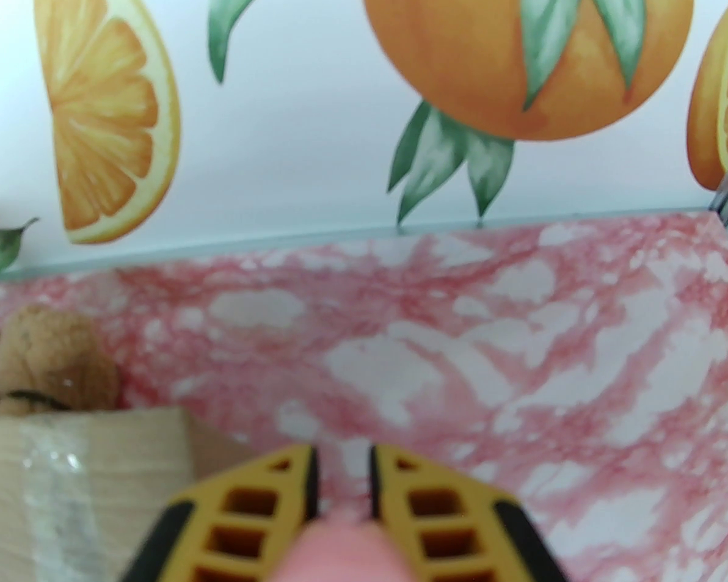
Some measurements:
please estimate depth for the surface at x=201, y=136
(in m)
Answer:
Judging by eye, the surface at x=201, y=136 is 0.287 m from the camera.
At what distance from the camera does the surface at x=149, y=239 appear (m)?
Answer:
The surface at x=149, y=239 has a depth from the camera of 0.387 m.
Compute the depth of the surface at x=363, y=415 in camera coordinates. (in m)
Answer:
The depth at the surface at x=363, y=415 is 0.281 m.
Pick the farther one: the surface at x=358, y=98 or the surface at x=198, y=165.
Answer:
Of the surface at x=358, y=98 and the surface at x=198, y=165, the more remote from the camera is the surface at x=198, y=165.
